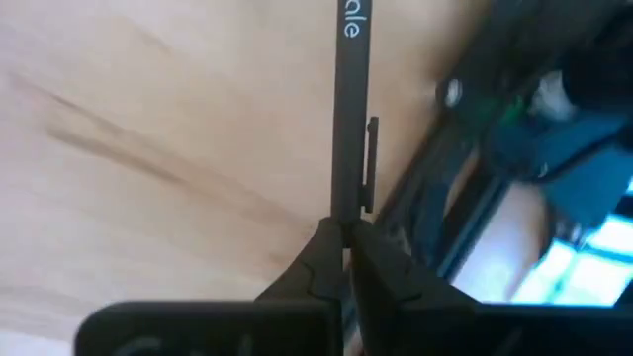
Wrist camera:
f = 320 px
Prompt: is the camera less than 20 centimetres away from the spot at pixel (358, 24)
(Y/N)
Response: Y.

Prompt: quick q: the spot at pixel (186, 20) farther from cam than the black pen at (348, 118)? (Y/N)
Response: Y.

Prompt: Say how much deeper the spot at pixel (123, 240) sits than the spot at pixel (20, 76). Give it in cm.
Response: Roughly 3.6 centimetres.

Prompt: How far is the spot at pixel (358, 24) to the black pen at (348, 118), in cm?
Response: Roughly 2.5 centimetres.

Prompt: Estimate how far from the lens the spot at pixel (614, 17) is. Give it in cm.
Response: Roughly 14.5 centimetres.

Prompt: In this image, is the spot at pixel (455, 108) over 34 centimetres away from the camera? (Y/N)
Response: N.

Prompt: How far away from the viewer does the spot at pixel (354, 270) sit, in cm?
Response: Roughly 8.6 centimetres.

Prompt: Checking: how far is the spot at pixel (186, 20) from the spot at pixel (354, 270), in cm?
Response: Roughly 14.6 centimetres.

